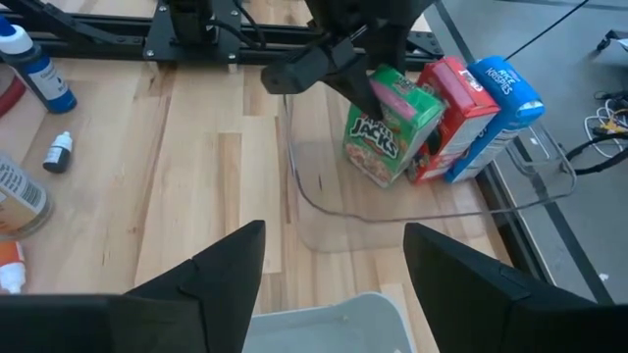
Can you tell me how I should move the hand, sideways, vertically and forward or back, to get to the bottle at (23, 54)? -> left: 300 mm, then up: 61 mm, then forward: 243 mm
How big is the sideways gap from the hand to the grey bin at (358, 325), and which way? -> right: 29 mm
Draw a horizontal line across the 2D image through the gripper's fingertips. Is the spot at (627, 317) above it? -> no
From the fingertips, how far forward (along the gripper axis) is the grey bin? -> 113 mm
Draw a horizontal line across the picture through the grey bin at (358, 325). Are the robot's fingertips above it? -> yes
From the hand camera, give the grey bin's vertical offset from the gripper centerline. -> down: 156 mm
